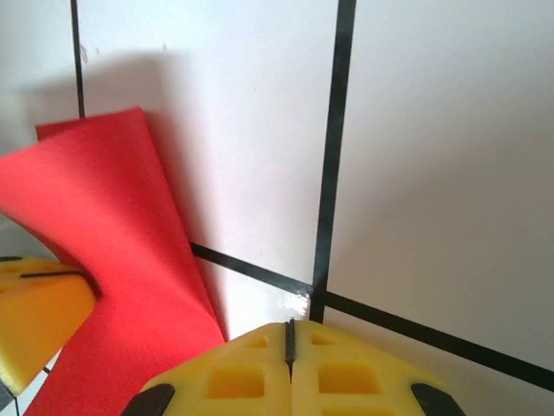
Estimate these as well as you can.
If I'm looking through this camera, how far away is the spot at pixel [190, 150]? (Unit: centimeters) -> 10.9
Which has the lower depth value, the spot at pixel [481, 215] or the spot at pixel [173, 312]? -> spot at pixel [481, 215]
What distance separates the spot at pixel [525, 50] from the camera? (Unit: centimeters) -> 6.1
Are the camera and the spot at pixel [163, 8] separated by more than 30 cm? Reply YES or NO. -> NO.
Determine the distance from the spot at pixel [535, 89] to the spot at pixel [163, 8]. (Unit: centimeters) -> 9.2
